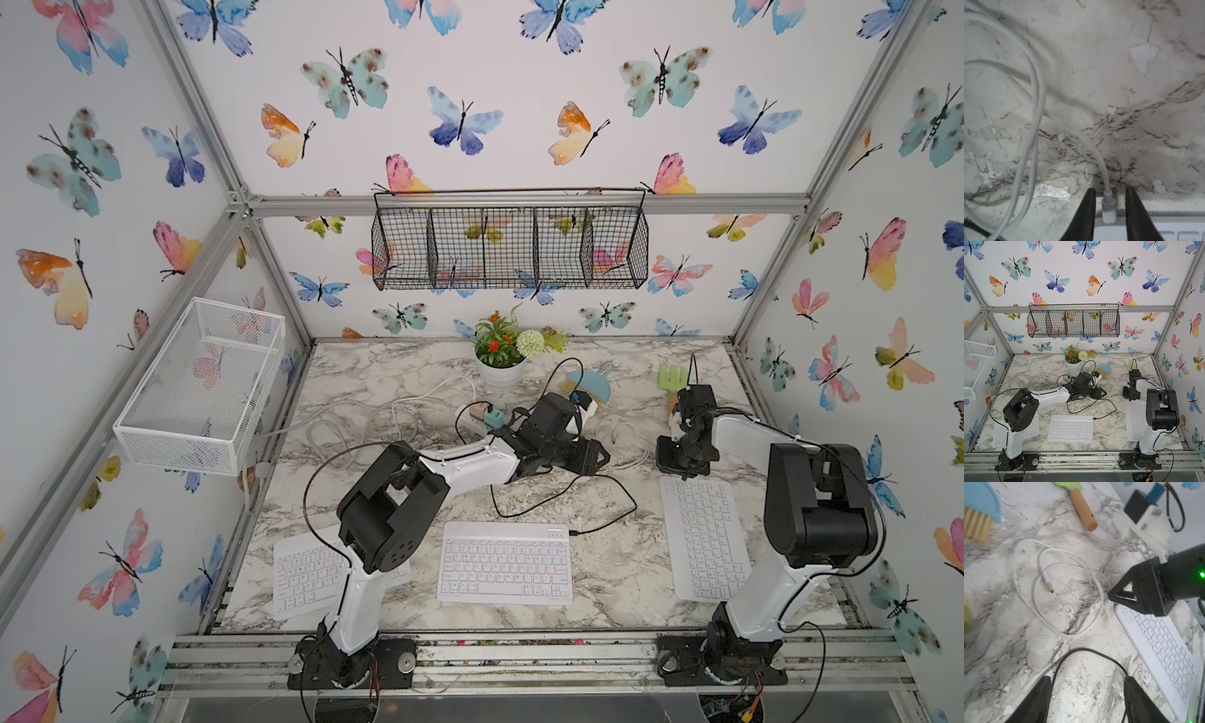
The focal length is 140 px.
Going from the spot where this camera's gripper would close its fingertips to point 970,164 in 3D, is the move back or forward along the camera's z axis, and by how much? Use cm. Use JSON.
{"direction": "forward", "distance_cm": 2.7}

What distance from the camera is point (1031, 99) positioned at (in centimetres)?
9.5

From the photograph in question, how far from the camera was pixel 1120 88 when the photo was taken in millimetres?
79

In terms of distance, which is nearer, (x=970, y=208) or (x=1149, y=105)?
(x=1149, y=105)

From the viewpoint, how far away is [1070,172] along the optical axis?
10.0cm

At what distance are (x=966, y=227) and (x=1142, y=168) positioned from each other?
0.156 metres

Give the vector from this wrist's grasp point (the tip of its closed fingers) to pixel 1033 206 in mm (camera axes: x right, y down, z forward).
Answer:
(-56, 13, 21)

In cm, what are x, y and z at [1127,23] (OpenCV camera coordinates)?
(2.4, -5.0, 7.1)

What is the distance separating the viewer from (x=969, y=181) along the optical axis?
12.5 centimetres

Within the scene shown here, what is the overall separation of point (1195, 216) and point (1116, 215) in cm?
5.5

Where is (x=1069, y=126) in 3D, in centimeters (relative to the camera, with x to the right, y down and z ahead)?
(-0.9, 0.4, 9.3)

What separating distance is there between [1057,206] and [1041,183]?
0.021 meters

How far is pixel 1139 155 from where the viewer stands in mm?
85

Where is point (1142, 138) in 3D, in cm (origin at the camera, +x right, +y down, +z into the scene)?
(3.8, 1.1, 8.2)

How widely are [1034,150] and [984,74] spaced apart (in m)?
0.057

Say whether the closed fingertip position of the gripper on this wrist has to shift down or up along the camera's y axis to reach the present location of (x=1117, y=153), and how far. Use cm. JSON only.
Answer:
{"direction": "up", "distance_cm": 2.9}

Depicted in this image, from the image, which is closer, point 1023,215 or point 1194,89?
point 1194,89

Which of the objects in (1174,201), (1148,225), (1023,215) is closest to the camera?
(1148,225)

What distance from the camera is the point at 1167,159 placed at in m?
0.080

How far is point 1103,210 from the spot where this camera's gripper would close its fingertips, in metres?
0.010

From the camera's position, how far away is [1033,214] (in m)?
0.117

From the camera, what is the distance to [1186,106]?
71mm

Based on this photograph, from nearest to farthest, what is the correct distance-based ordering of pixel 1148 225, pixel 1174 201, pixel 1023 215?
pixel 1148 225 < pixel 1174 201 < pixel 1023 215

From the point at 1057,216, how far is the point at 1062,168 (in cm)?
4.0

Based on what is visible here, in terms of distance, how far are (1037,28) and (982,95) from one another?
56 mm

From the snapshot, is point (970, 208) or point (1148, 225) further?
point (970, 208)

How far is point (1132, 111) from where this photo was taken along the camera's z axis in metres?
0.080
